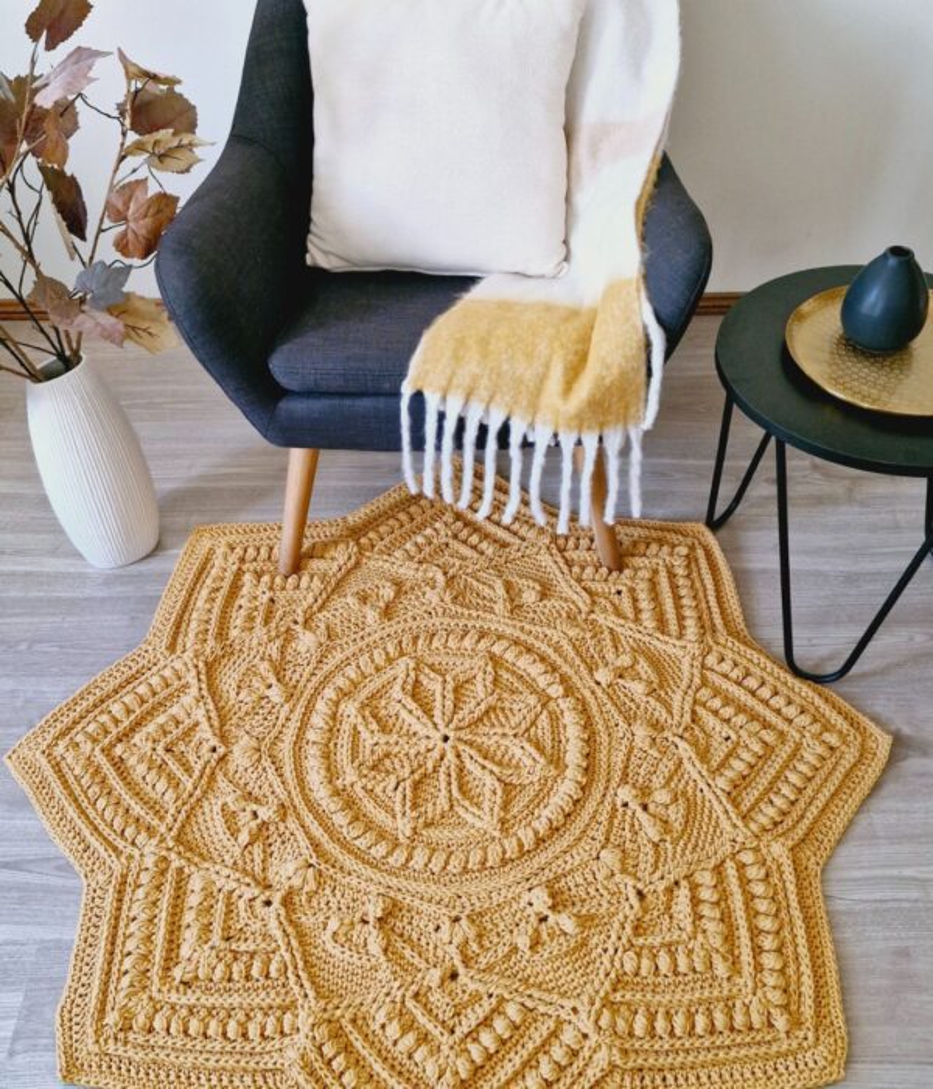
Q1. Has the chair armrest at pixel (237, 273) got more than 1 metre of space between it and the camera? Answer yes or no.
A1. Yes

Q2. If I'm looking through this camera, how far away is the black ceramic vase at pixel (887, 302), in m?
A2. Approximately 1.74 metres

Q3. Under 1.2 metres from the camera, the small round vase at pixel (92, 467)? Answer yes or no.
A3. No

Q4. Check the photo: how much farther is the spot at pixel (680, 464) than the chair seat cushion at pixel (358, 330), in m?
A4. Approximately 0.42 metres

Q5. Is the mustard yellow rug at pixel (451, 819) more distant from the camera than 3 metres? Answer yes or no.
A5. No

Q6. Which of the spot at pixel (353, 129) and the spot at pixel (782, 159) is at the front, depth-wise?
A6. The spot at pixel (353, 129)

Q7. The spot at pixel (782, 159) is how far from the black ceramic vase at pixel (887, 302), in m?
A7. Approximately 0.80 metres

